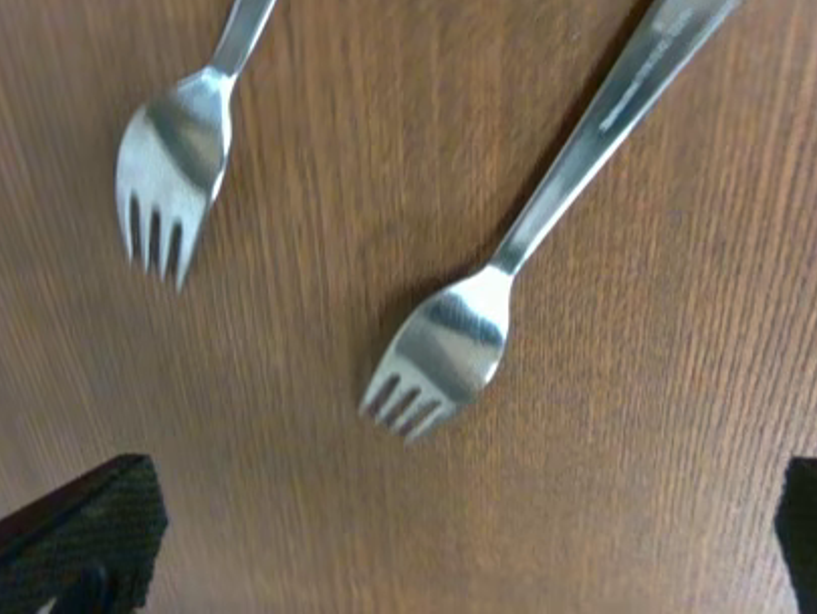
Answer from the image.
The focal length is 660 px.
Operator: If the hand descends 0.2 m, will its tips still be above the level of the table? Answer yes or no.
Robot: No.
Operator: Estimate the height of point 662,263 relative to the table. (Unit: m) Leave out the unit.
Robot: 0.000
